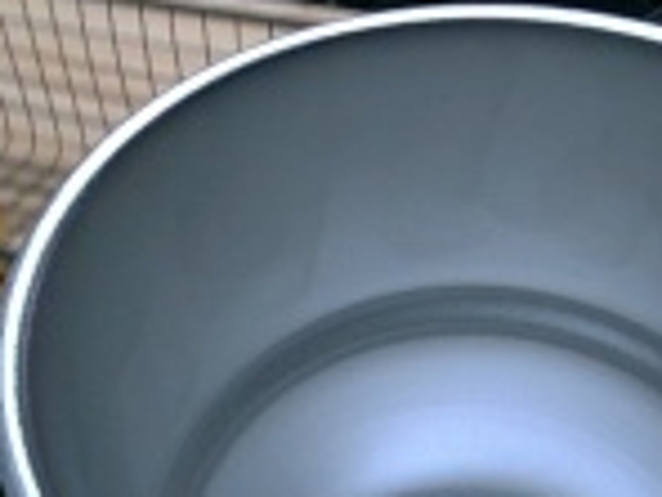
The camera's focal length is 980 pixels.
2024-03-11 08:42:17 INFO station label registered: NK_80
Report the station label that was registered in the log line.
The registered station label is NK_80.
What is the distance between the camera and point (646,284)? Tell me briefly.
The camera is 9.9 cm from point (646,284).
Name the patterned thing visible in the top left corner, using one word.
Mesh
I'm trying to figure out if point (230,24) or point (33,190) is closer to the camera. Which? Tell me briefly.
Point (33,190), it seems.
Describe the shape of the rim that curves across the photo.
The rim is round, and it looks like an oval from this angle.
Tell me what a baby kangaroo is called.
A joey
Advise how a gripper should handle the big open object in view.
Grip it gently by the wall near the rim and keep it upright so that it doesn't dent or tip.
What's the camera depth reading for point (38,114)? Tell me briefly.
Roughly 45.1 cm from the viewpoint.
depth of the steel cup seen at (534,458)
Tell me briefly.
Approximately 11.6 cm.
